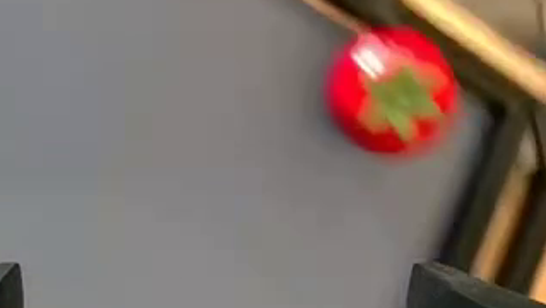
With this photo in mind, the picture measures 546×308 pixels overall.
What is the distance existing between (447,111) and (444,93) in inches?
0.46

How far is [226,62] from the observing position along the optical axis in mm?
347

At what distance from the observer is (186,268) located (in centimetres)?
33.3

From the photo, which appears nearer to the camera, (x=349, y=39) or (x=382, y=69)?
(x=382, y=69)

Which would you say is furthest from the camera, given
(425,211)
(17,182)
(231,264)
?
(425,211)

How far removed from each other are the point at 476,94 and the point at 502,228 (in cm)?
10.0

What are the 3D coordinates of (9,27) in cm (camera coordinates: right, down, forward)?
(-14.2, -6.9, 28.7)

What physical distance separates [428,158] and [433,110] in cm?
9.3

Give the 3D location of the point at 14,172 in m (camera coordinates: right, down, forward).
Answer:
(-0.142, 0.009, 0.287)

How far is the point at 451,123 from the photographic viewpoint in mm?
430

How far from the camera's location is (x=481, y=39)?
0.428 metres

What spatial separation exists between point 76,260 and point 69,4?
0.476ft

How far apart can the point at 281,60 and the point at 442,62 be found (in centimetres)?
9.4

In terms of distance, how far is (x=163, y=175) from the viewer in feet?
1.074

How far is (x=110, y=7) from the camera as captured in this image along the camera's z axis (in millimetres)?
313

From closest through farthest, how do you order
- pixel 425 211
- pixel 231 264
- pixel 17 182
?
pixel 17 182 → pixel 231 264 → pixel 425 211

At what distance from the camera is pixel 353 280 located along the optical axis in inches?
15.34

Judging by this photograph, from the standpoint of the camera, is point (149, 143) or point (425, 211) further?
point (425, 211)

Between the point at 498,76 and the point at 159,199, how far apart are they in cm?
26.3

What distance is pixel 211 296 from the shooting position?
341 mm

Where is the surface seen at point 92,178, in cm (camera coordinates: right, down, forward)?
(-10.3, 1.4, 30.7)

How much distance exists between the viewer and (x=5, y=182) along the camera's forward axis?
0.285 meters
